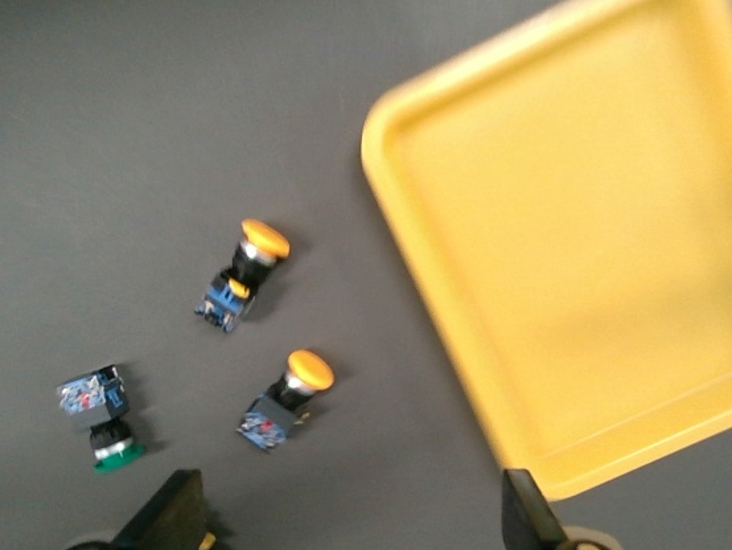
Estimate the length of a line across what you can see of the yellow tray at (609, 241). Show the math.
Actual size ~ 33.9 cm
Edges: (526, 22), (705, 437)
Size in the image = sqrt((705 - 526)**2 + (437 - 22)**2) = 452 px
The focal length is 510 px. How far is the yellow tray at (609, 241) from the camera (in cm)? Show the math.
Distance from the camera = focal length * actual size / size in the image = 510 * 33.9 / 452 = 38.2 cm
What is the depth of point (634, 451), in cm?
40.2
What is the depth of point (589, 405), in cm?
42.1
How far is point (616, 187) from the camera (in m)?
0.387
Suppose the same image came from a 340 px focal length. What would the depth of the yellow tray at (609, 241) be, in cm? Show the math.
Distance from the camera = focal length * actual size / size in the image = 340 * 33.9 / 452 = 25.5 cm
